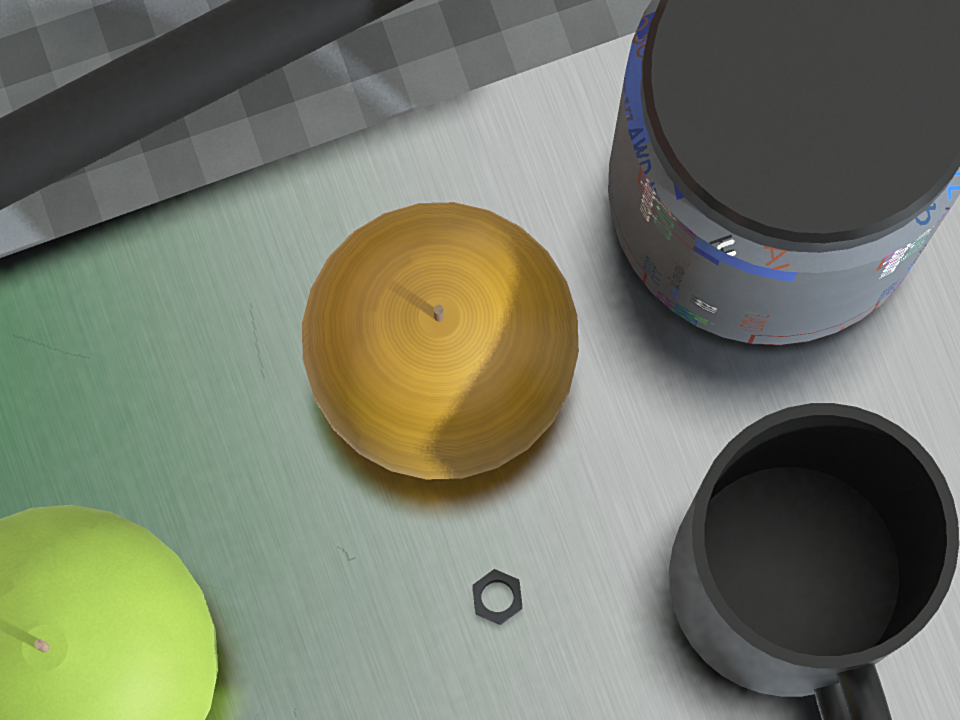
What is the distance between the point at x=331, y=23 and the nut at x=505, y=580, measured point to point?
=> About 157 mm.
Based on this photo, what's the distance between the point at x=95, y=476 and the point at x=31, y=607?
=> About 85 mm.
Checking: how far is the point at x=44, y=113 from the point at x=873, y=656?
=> About 259 mm.
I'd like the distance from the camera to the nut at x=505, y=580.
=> About 891 mm.
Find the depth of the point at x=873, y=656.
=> About 799 mm.
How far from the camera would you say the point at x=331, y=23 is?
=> About 858 mm.
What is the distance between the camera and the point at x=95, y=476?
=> About 902 mm.
